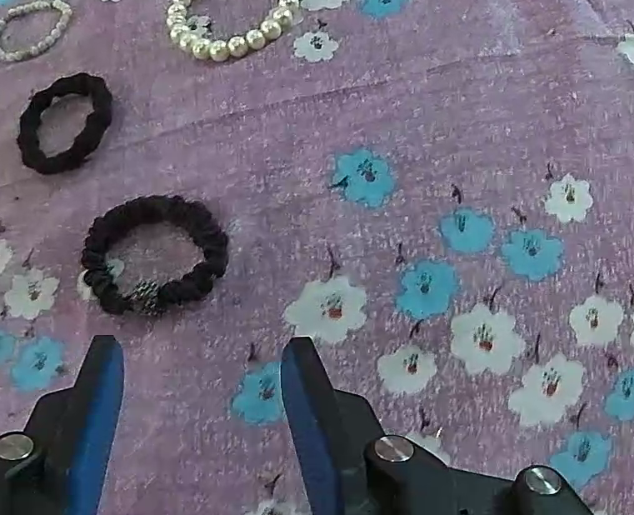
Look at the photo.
Question: Depth order question: does pixel <338, 458> come after pixel <574, 192> going away from the camera?
Answer: No.

Question: I'm wondering how far pixel <466, 304> is from pixel <104, 386>. Report lengths in mm. Tell me briefly.
Answer: Taking depth into account, pixel <104, 386> and pixel <466, 304> are 120 mm apart.

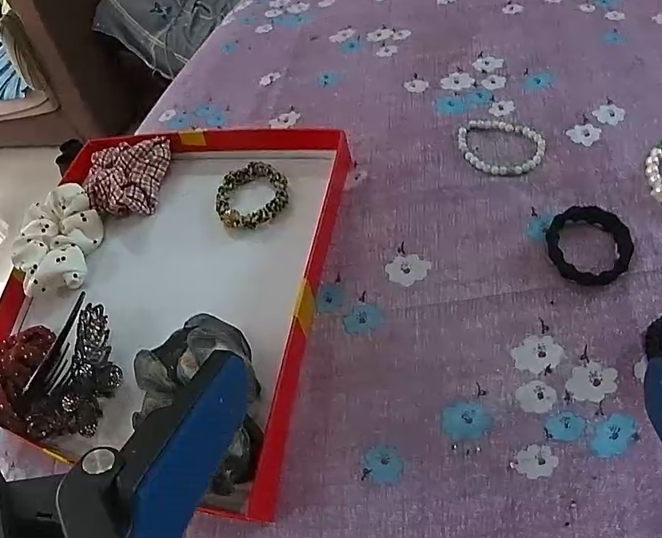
Question: Depth order question: does pixel <307, 463> come after pixel <309, 105> going away from the camera?
Answer: No.

Question: I'm wondering how far pixel <309, 105> is from pixel <307, 463>. Report lengths in mm. Tell me briefly.
Answer: Taking depth into account, pixel <307, 463> and pixel <309, 105> are 296 mm apart.

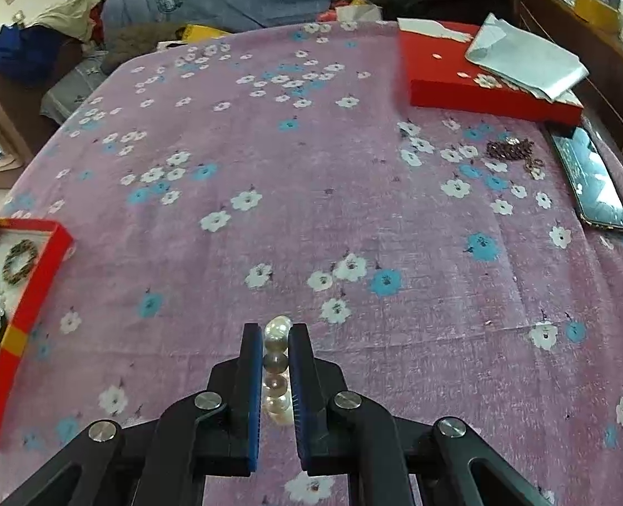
Question: Depth order question: does pixel <332, 496> come after pixel <411, 59> going away from the camera?
Answer: No.

Question: I'm wondering how far pixel <411, 59> is from pixel <20, 203>. Report lengths in mm. Tell me briefly.
Answer: Taking depth into account, pixel <20, 203> and pixel <411, 59> are 583 mm apart.

